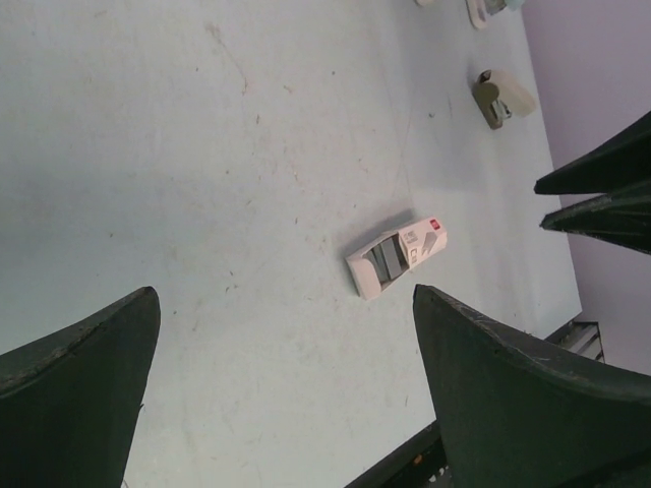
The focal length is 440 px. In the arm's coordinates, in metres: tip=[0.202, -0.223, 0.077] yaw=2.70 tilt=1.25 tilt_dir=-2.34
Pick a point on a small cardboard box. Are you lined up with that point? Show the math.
Small cardboard box: pixel (403, 246)
Going straight down, the gripper lands at: (178, 311)
Gap right in the picture ≈ 0.159 m
Gap up in the picture ≈ 0.052 m
Picture right, in the arm's axes = (cos(yaw), sin(yaw)) = (cos(2.70), sin(2.70)) = (-0.904, 0.427)
Picture up, in the arm's axes = (-sin(yaw), cos(yaw)) = (-0.427, -0.904)
Move = gap right * picture right + gap up * picture up = 0.159 * (-0.904, 0.427) + 0.052 * (-0.427, -0.904) = (-0.166, 0.021) m
Target = tip + move = (0.202, -0.223) + (-0.166, 0.021) = (0.036, -0.202) m
Distance to move = sqrt((-0.166)^2 + 0.021^2) = 0.167 m
Lined up (within 0.02 m)? 0.167 >= 0.02, so no
